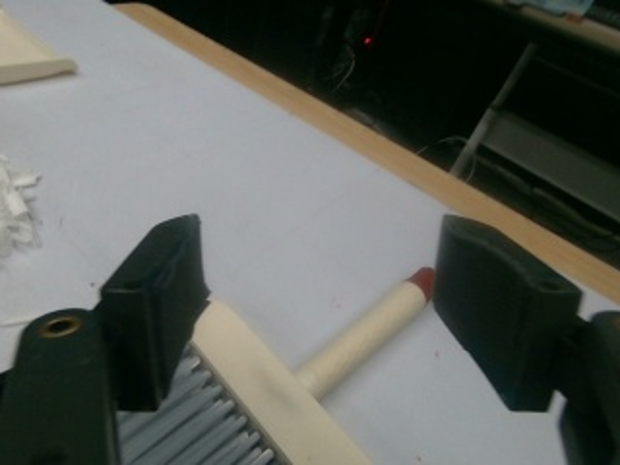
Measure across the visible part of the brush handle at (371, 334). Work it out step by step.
True size ≈ 2.1 cm
Edge pixels: (358, 318), (381, 345)
Apparent size = √((381 - 358)² + (345 - 318)²) = 35 px
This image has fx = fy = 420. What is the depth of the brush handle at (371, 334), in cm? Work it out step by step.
Distance from the camera = focal length × true size / apparent size = 420 × 2.1 / 35 = 25.2 cm
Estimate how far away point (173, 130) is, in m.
0.392
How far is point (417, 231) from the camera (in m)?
0.363
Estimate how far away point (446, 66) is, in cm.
159.7
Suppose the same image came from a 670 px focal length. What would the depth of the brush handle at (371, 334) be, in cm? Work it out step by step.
Distance from the camera = focal length × true size / apparent size = 670 × 2.1 / 35 = 40.2 cm
